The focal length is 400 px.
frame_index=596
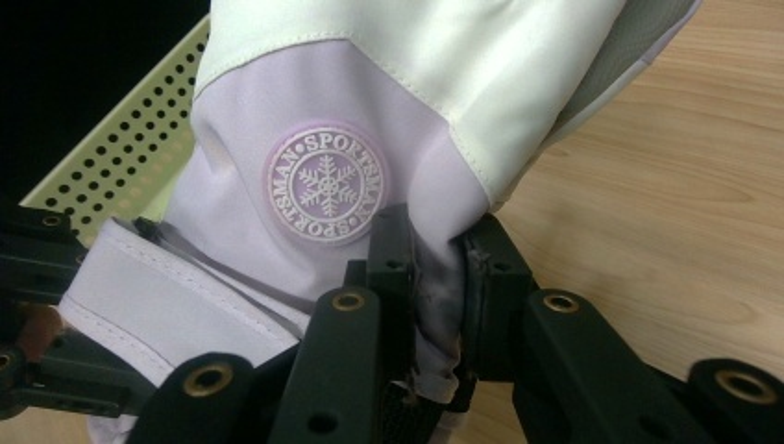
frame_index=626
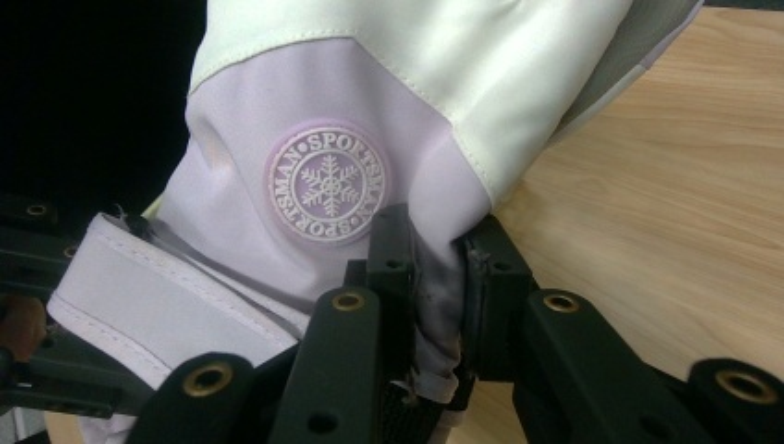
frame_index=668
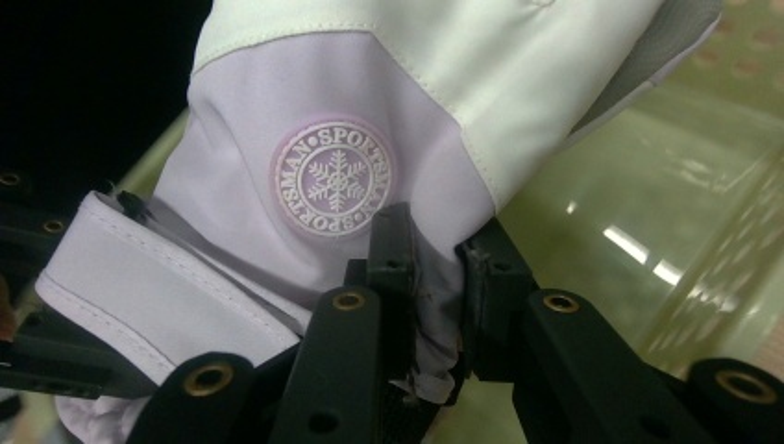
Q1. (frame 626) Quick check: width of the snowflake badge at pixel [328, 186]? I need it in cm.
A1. Just about 2.7 cm.

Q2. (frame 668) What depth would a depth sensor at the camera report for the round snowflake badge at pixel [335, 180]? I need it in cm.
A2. That's 9.2 cm.

